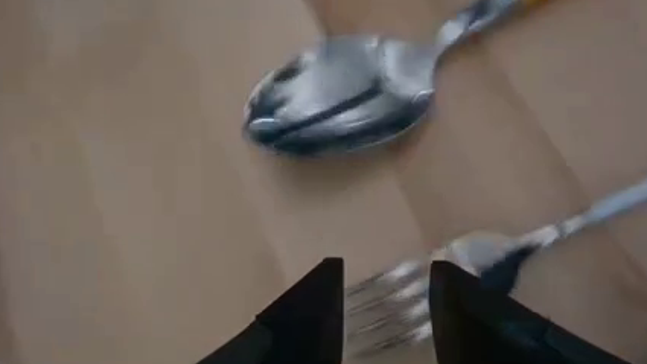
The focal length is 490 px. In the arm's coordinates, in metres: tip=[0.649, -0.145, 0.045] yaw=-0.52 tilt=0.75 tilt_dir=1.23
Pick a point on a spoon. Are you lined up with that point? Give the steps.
Spoon: pixel (344, 98)
Where the gripper would land, going straight down: (406, 314)
Gap right in the image ≈ -0.014 m
Gap up in the image ≈ 0.058 m
Image right, in the arm's axes = (cos(yaw), sin(yaw)) = (cos(-0.52), sin(-0.52)) = (0.868, -0.497)
Image up, in the arm's axes = (-sin(yaw), cos(yaw)) = (0.497, 0.868)
Move = gap right * image right + gap up * image up = -0.014 * (0.868, -0.497) + 0.058 * (0.497, 0.868) = (0.017, 0.057) m
Goal = tip + move = (0.649, -0.145) + (0.017, 0.057) = (0.666, -0.088) m
Distance to move = sqrt(0.017^2 + 0.057^2) = 0.059 m
Lined up (within 0.02 m)? 0.059 >= 0.02, so no
